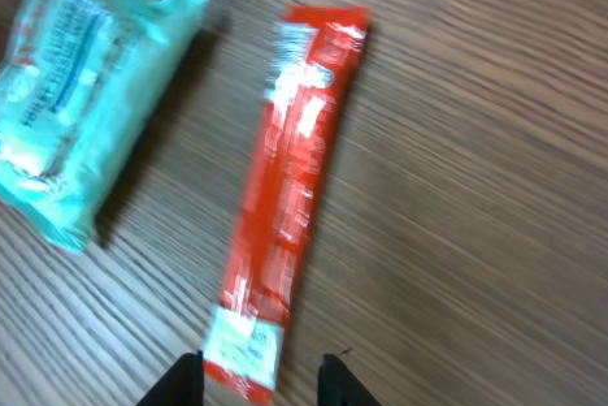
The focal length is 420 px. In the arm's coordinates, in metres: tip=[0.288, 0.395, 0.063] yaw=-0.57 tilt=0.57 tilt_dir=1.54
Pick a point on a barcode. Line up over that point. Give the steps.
Barcode: pixel (294, 35)
Spot straight below the gripper: (319, 318)
Offset right in the image ~ -0.008 m
Offset up in the image ~ 0.109 m
Image right, in the arm's axes = (cos(yaw), sin(yaw)) = (cos(-0.57), sin(-0.57)) = (0.842, -0.540)
Image up, in the arm's axes = (-sin(yaw), cos(yaw)) = (0.540, 0.842)
Move = offset right * image right + offset up * image up = -0.008 * (0.842, -0.540) + 0.109 * (0.540, 0.842) = (0.052, 0.096) m
Target = tip + move = (0.288, 0.395) + (0.052, 0.096) = (0.340, 0.491) m
Distance to move = sqrt(0.052**2 + 0.096**2) = 0.109 m
Lined up before moving (within 0.02 m)? 0.109 >= 0.02, so no
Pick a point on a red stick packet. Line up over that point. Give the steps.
Red stick packet: pixel (320, 42)
Spot straight below the gripper: (319, 318)
Offset right in the image ~ 0.003 m
Offset up in the image ~ 0.104 m
Image right, in the arm's axes = (cos(yaw), sin(yaw)) = (cos(-0.57), sin(-0.57)) = (0.842, -0.540)
Image up, in the arm's axes = (-sin(yaw), cos(yaw)) = (0.540, 0.842)
Move = offset right * image right + offset up * image up = 0.003 * (0.842, -0.540) + 0.104 * (0.540, 0.842) = (0.059, 0.086) m
Target = tip + move = (0.288, 0.395) + (0.059, 0.086) = (0.347, 0.481) m
Distance to move = sqrt(0.059**2 + 0.086**2) = 0.104 m
Lined up before moving (within 0.02 m)? 0.104 >= 0.02, so no
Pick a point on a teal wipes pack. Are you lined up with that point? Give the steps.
Teal wipes pack: pixel (46, 135)
Spot straight below the gripper: (319, 318)
Offset right in the image ~ -0.109 m
Offset up in the image ~ 0.074 m
Image right, in the arm's axes = (cos(yaw), sin(yaw)) = (cos(-0.57), sin(-0.57)) = (0.842, -0.540)
Image up, in the arm's axes = (-sin(yaw), cos(yaw)) = (0.540, 0.842)
Move = offset right * image right + offset up * image up = -0.109 * (0.842, -0.540) + 0.074 * (0.540, 0.842) = (-0.052, 0.121) m
Target = tip + move = (0.288, 0.395) + (-0.052, 0.121) = (0.236, 0.516) m
Distance to move = sqrt((-0.052)**2 + 0.121**2) = 0.132 m
Lined up (within 0.02 m)? 0.132 >= 0.02, so no
